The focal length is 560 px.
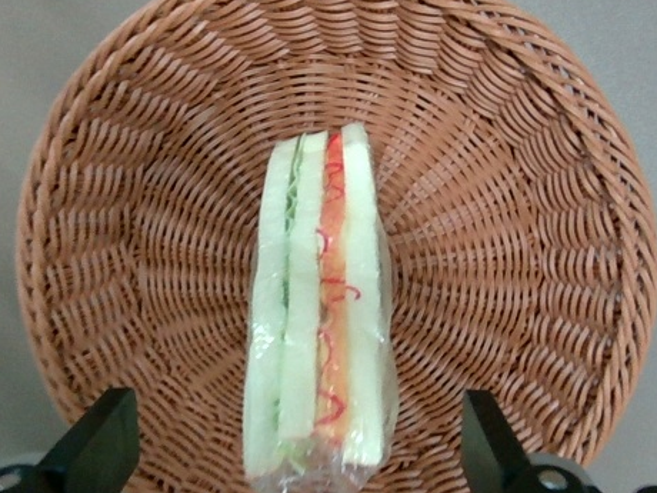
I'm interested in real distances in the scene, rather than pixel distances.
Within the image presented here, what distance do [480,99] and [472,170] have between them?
3.5 centimetres

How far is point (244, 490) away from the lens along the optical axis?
0.993ft

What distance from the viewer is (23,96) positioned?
305 millimetres

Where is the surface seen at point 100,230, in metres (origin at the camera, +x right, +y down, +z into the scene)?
(-0.117, -0.008, 0.288)

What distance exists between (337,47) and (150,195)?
0.125 m

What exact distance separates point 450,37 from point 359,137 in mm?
59

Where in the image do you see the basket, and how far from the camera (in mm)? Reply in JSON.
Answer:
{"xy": [142, 226], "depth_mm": 302}

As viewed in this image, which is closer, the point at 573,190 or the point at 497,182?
the point at 573,190

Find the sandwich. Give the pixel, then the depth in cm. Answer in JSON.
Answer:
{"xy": [320, 312], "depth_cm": 20.8}

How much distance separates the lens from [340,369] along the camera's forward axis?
0.196 metres

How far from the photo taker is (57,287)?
0.276m

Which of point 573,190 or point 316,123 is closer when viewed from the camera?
point 573,190

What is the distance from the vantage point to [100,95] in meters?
0.250

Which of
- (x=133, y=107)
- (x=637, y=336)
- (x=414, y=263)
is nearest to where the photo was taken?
(x=637, y=336)

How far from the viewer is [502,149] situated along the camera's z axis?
0.272 m

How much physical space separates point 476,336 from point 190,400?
6.42 inches

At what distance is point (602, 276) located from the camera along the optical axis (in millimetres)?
245

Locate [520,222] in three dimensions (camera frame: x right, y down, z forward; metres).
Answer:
(0.097, -0.012, 0.276)

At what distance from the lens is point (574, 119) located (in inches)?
8.67
